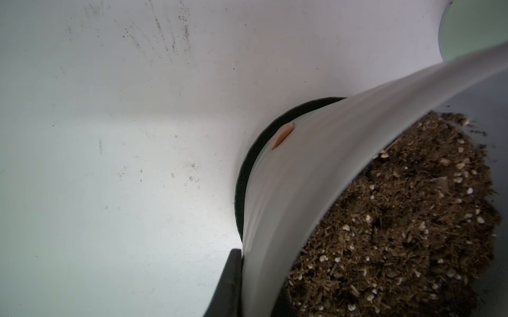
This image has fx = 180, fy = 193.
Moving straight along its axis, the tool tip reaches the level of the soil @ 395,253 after 26 millimetres.
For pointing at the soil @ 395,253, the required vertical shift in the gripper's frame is down.
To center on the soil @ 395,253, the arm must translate right.
